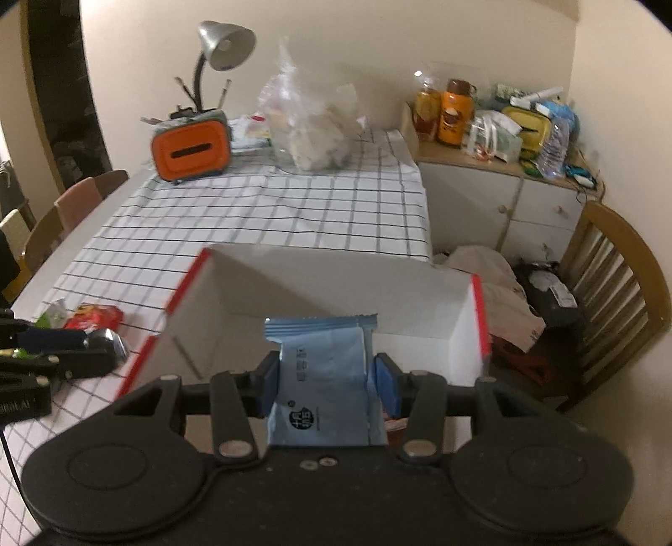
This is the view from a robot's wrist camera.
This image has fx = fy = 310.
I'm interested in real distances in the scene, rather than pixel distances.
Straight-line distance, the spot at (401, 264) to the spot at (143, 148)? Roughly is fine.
Close to 128 centimetres.

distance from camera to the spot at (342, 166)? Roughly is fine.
Estimated at 69 centimetres.

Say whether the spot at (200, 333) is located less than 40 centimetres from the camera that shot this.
yes

